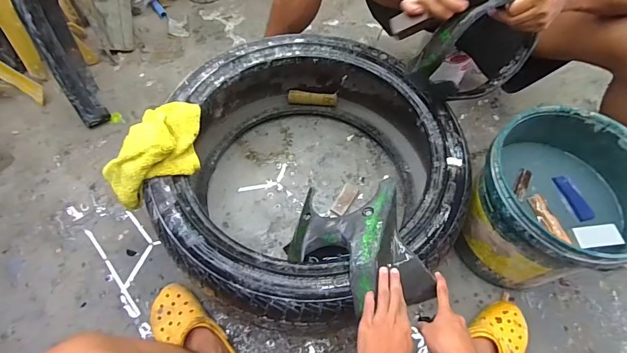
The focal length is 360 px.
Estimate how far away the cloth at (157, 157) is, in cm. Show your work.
Endpoints: (102, 172), (201, 111)
Real span ~ 22.7 cm
Span in pixels = sqrt((201 - 102)**2 + (172 - 111)**2) = 116 px
Distance from the camera = focal length * real span / span in pixels = 360 * 22.7 / 116 = 70.4 cm
